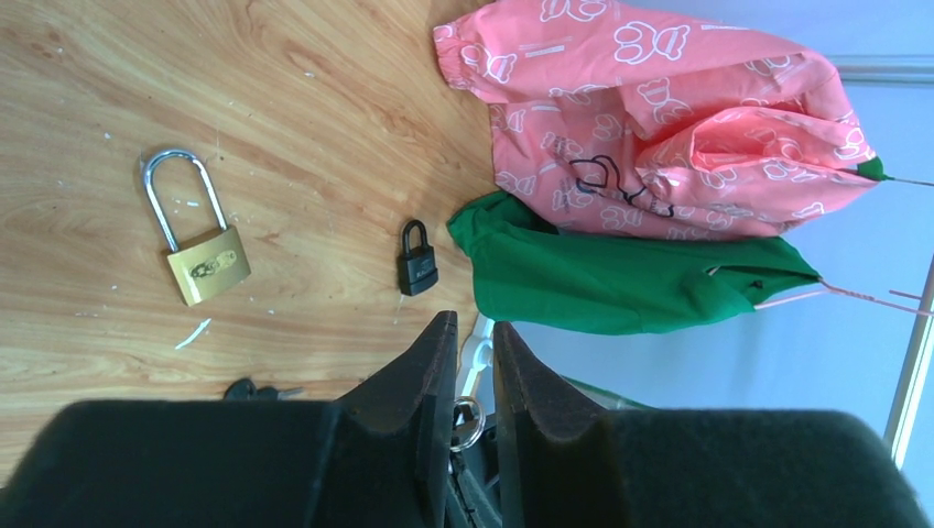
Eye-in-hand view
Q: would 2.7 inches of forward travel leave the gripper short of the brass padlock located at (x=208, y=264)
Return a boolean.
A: true
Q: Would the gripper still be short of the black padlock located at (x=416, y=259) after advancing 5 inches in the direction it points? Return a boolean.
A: true
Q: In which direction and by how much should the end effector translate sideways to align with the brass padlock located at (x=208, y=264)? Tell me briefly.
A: Something like 8.3 inches to the left.
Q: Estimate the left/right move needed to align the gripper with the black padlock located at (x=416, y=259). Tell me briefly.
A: Something like 3.0 inches to the left.
